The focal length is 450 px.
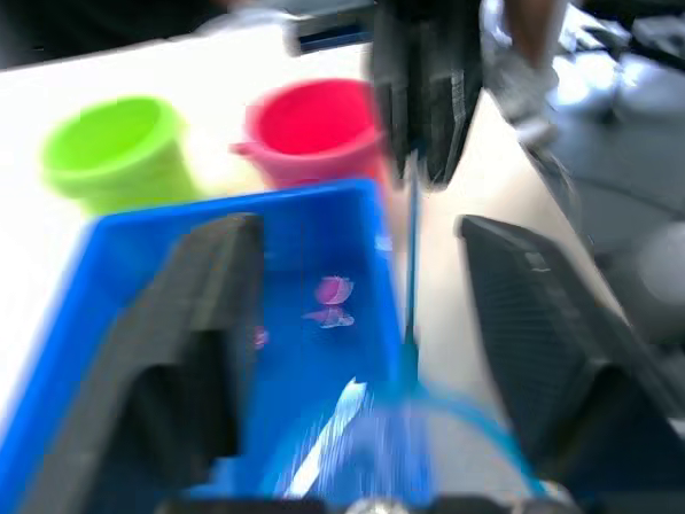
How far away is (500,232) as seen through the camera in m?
0.08

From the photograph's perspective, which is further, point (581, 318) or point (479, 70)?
point (479, 70)

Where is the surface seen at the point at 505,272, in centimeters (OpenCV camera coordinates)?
(2.7, 0.3, 7.5)

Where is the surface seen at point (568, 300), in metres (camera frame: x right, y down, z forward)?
(0.032, 0.006, 0.064)

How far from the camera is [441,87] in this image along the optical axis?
12.1 cm

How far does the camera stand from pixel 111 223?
11.53 inches

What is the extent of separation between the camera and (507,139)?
426 millimetres

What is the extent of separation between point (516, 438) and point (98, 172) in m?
0.33

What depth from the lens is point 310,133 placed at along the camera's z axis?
1.207 feet

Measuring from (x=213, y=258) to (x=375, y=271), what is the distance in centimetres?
18.7

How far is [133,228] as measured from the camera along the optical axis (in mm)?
297

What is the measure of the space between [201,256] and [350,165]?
23.6cm

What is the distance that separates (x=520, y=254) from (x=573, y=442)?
29mm

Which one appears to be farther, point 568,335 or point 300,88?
point 300,88

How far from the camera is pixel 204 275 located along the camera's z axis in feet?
0.21

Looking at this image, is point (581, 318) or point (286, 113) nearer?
point (581, 318)

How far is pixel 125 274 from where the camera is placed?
0.31 m
